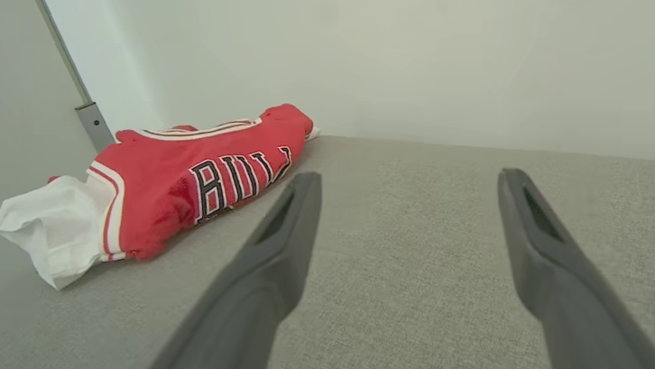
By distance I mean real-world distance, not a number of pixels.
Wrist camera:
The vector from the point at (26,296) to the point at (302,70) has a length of 52 cm.
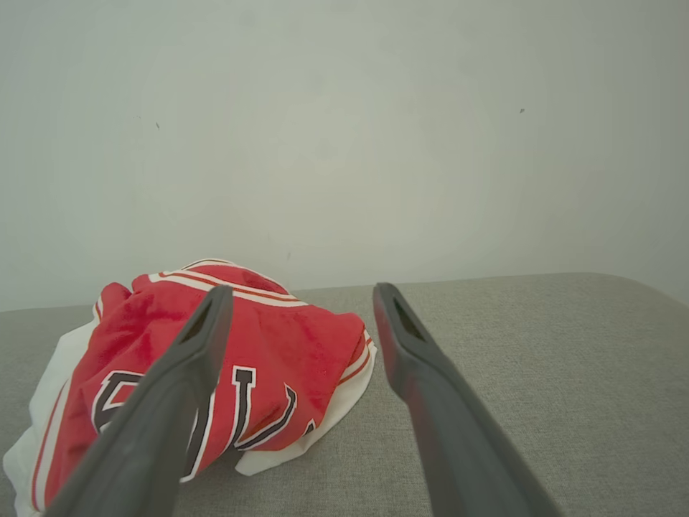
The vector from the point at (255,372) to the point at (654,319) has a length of 40 cm.
